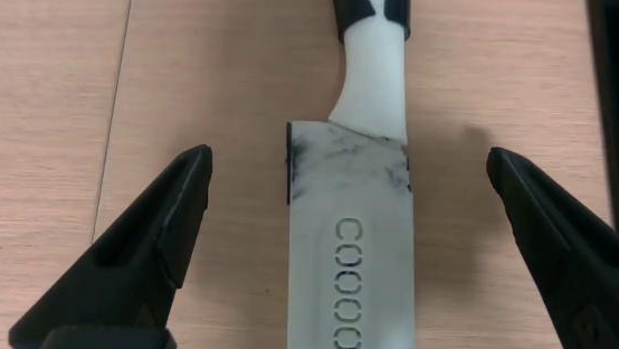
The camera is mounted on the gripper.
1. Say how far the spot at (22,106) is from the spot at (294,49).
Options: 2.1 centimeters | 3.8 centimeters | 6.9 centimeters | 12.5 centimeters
12.5 centimeters
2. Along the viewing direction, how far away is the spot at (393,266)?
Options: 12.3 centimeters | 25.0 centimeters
12.3 centimeters
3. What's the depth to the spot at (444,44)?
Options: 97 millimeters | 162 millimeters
162 millimeters
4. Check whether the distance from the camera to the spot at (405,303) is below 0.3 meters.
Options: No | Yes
Yes
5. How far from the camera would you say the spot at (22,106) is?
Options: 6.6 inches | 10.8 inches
6.6 inches
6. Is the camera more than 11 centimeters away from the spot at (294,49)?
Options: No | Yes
Yes
